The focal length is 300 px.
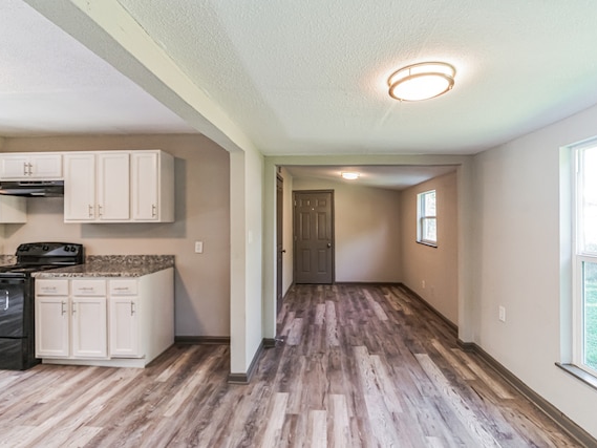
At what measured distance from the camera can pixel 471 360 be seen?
9.59 feet

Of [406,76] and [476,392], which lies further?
[476,392]

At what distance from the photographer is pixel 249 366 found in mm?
2682

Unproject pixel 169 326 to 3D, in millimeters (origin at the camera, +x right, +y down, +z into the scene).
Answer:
(-1383, 1108, 3295)

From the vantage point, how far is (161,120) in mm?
2862

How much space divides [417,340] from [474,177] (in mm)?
1929

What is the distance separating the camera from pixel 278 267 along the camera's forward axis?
434 cm

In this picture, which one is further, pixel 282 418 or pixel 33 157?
pixel 33 157

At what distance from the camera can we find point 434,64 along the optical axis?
1379 mm

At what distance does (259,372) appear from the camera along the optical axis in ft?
9.01

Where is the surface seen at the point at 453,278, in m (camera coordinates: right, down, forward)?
(1.99, 0.70, 3.77)

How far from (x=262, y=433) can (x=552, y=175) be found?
8.74 ft

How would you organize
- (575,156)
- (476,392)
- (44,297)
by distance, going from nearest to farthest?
(575,156) < (476,392) < (44,297)

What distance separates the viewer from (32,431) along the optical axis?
2.02m

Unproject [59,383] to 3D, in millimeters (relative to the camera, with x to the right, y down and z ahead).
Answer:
(-2015, 1348, 2622)

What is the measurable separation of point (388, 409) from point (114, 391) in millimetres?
2153

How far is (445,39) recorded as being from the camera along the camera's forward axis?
1.19 m

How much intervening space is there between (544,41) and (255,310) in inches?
111

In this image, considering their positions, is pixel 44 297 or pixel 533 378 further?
pixel 44 297

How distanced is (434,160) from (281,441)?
114 inches

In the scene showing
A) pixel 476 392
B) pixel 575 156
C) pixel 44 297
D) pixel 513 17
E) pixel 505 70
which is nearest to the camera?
pixel 513 17

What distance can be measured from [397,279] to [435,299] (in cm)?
202

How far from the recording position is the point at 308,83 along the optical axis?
63.4 inches
